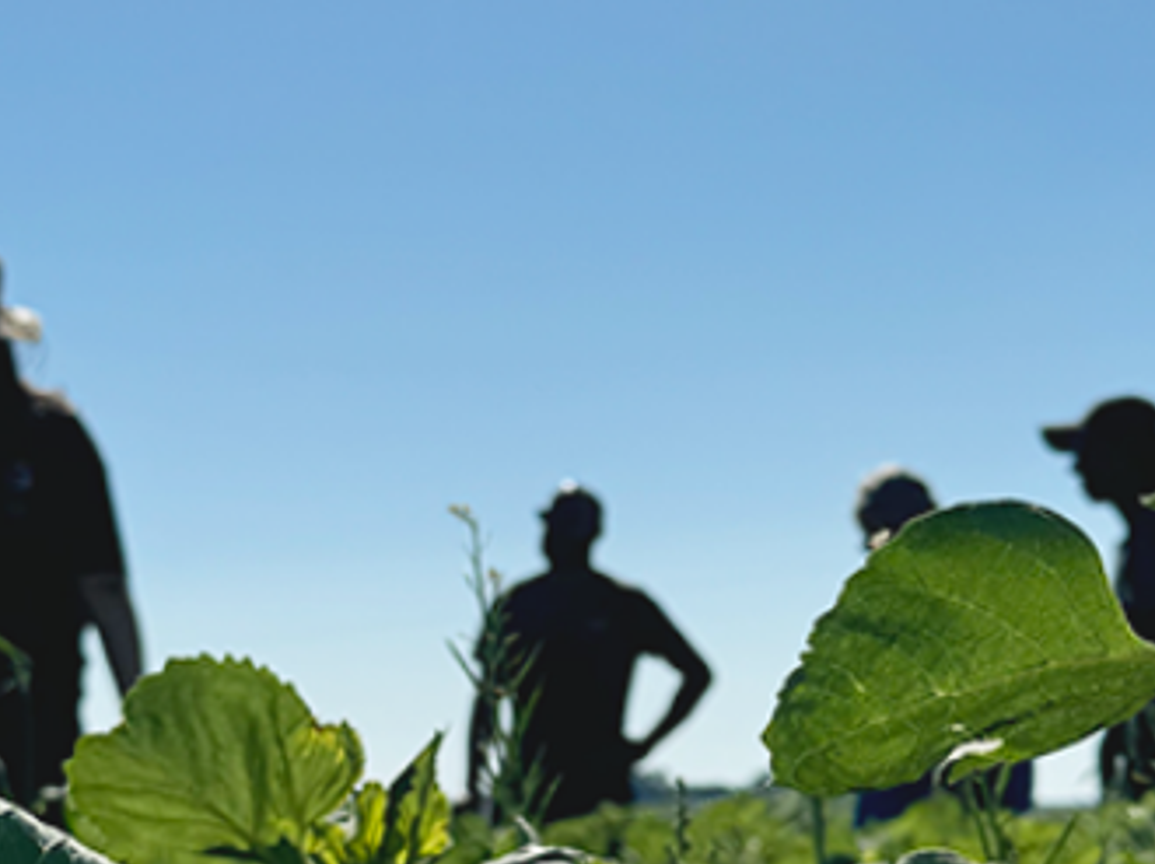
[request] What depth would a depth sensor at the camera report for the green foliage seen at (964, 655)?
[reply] approximately 4.5 ft
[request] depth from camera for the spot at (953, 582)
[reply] approximately 4.4 ft
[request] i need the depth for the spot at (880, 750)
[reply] approximately 4.5 ft
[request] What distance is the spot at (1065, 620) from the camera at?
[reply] approximately 4.4 ft
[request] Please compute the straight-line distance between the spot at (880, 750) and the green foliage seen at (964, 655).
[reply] approximately 0.2 ft
